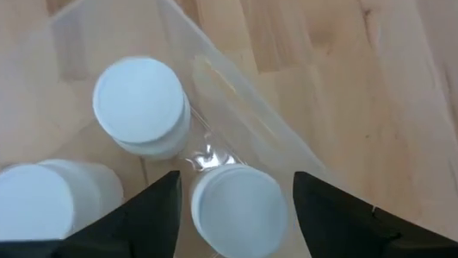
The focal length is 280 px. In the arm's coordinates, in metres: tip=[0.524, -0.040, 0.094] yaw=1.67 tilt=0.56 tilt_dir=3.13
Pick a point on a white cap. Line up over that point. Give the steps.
White cap: at (238, 200)
Spot straight below the gripper: (239, 183)
Gap right in the image ≈ -0.001 m
Gap up in the image ≈ -0.006 m
Image right, in the arm's axes = (cos(yaw), sin(yaw)) = (cos(1.67), sin(1.67)) = (-0.099, 0.995)
Image up, in the arm's axes = (-sin(yaw), cos(yaw)) = (-0.995, -0.099)
Move = gap right * image right + gap up * image up = -0.001 * (-0.099, 0.995) + (-0.006) * (-0.995, -0.099) = (0.006, 0.000) m
Goal = tip + move = (0.524, -0.040) + (0.006, 0.000) = (0.530, -0.040) m
Length of the move = sqrt(0.006^2 + 0.000^2) = 0.006 m
Lined up already (within 0.02 m)? 0.006 < 0.02, so yes
